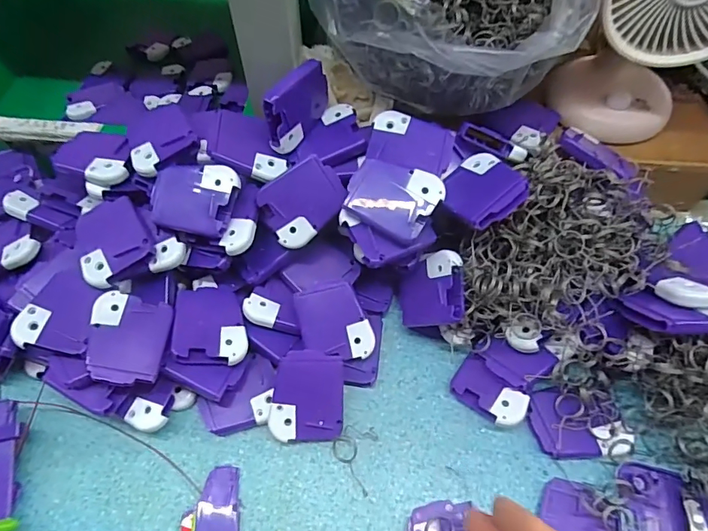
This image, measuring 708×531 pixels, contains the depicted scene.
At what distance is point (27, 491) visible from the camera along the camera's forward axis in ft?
0.99

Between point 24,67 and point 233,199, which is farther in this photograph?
point 24,67

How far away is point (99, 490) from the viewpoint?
305mm

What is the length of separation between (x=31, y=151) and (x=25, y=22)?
0.27 meters

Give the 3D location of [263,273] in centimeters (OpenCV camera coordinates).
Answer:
(-7.1, 0.6, 34.8)

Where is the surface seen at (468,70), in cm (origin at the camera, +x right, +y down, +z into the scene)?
(7.3, -12.7, 29.8)

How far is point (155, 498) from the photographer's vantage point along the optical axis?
30.4 centimetres

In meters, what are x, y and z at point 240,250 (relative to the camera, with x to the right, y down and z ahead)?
(-0.084, -0.011, 0.324)

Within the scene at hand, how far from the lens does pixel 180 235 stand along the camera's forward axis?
0.34m

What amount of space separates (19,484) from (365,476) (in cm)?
24.2

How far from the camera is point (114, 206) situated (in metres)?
0.33

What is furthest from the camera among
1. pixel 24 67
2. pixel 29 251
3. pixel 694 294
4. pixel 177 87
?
pixel 24 67

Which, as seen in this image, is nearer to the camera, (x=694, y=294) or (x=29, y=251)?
(x=694, y=294)

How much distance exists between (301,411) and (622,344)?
224 millimetres

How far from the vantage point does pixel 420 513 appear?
30.4 cm

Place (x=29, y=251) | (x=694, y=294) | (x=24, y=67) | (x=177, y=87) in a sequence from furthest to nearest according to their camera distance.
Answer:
(x=24, y=67)
(x=177, y=87)
(x=29, y=251)
(x=694, y=294)

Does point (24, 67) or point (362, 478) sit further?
point (24, 67)

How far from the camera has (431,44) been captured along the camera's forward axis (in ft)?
0.93

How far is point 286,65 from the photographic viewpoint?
0.32 metres

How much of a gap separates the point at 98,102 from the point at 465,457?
1.585 ft

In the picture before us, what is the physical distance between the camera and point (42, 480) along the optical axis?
308 millimetres

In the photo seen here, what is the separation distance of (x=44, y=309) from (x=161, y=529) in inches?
6.70

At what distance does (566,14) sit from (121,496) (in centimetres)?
44.3
